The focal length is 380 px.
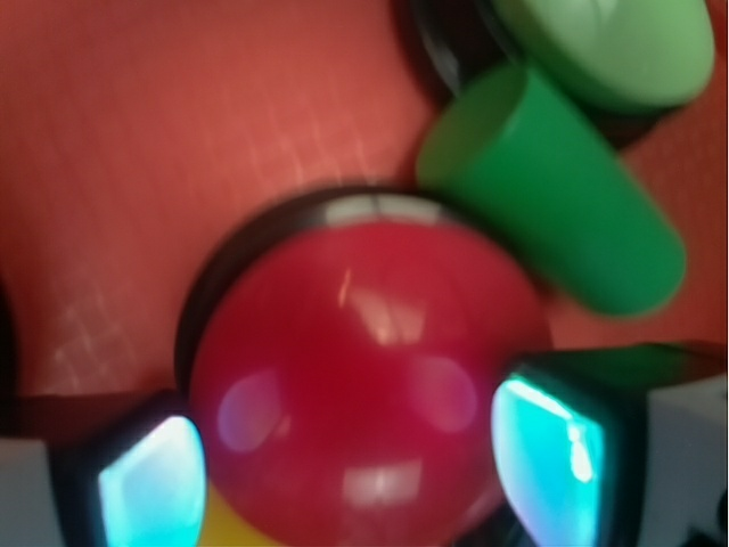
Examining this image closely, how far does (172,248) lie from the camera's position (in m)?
0.08

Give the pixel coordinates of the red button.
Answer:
(366, 377)

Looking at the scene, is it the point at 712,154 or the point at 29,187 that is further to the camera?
the point at 712,154

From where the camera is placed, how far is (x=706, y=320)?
108mm

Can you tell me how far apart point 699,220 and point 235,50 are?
13.5 cm

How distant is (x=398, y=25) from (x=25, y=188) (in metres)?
0.09

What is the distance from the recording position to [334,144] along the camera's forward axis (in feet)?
0.28

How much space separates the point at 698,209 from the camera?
101mm

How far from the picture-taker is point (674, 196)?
99mm

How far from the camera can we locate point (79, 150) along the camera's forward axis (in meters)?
0.08

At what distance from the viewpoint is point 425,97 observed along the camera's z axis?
0.09m

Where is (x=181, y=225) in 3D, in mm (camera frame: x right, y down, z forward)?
(-37, -12, 83)

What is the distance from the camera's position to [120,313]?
85mm

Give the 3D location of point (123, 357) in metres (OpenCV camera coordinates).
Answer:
(-0.052, 0.018, 0.086)

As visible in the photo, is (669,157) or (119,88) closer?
(119,88)

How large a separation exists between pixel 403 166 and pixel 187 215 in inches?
1.99
